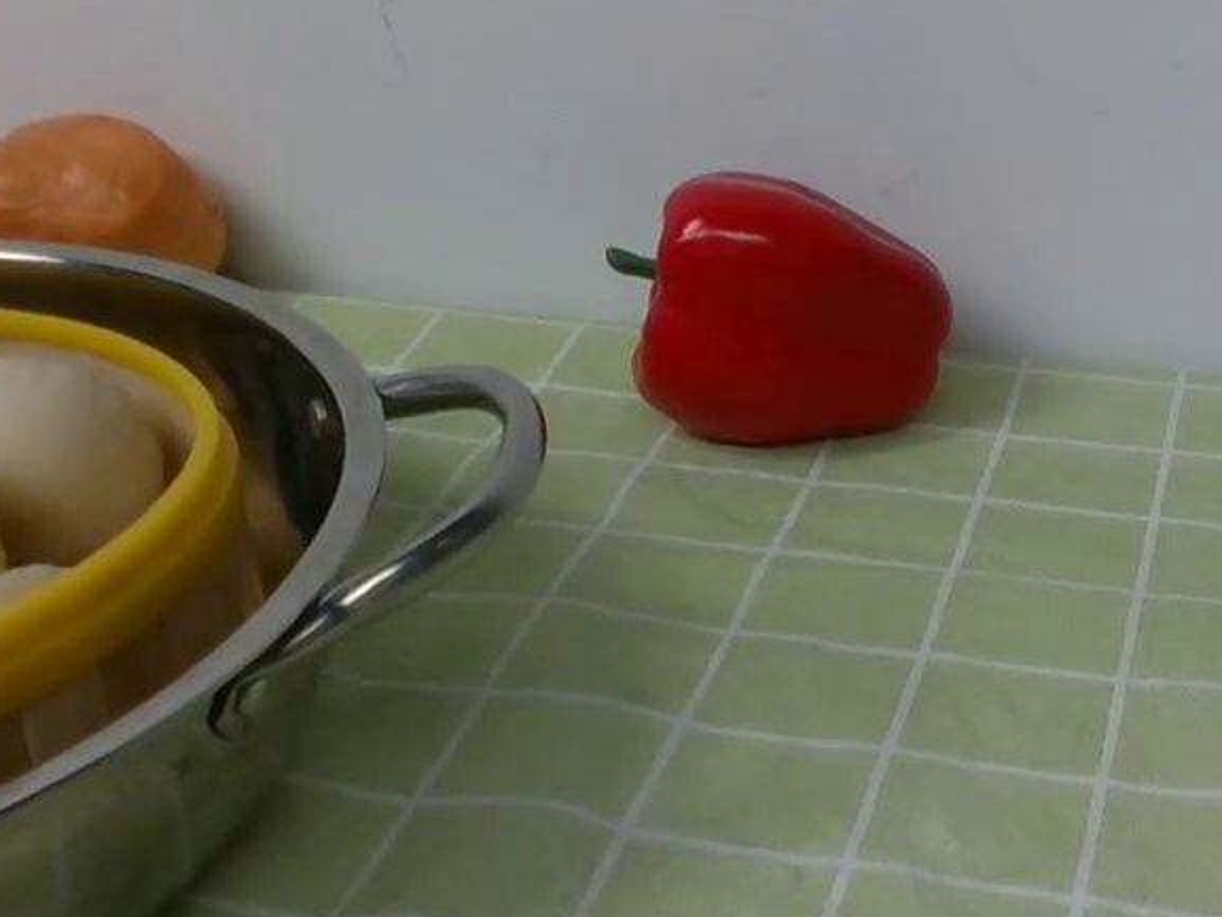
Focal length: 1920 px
What's the camera depth reading for the pepper at x=797, y=318? Measure in centimetres.
53.1 cm

I'd like to know the width of the pepper at x=797, y=318. Measure in centimetres.
8.8 cm

